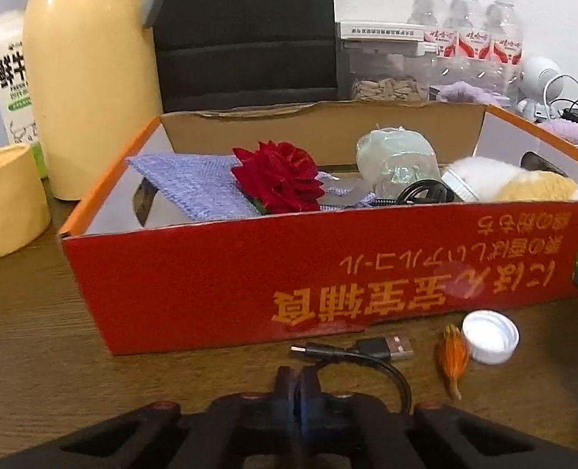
greater camera distance (the small orange dried flower near <453, 357>, the yellow thermos jug near <94, 77>): the yellow thermos jug
greater camera distance (the milk carton near <10, 77>, the purple cloth near <192, 181>): the milk carton
greater camera distance (pixel <337, 462>, the white bottle cap near <490, 336>): the white bottle cap near <490, 336>
